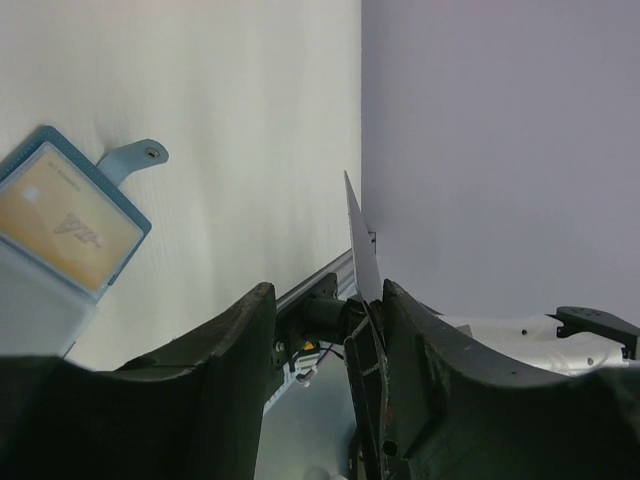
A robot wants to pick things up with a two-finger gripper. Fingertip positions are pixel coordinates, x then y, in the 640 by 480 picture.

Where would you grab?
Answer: [[104, 126], [155, 178]]

